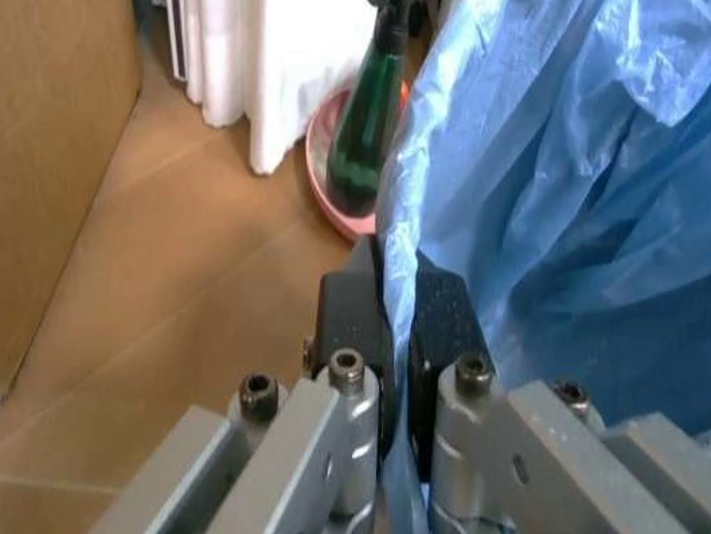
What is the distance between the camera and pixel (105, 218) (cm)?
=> I'd estimate 46.3 cm.
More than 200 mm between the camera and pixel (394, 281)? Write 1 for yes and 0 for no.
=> 0
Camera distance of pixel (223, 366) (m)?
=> It's 0.415 m away.
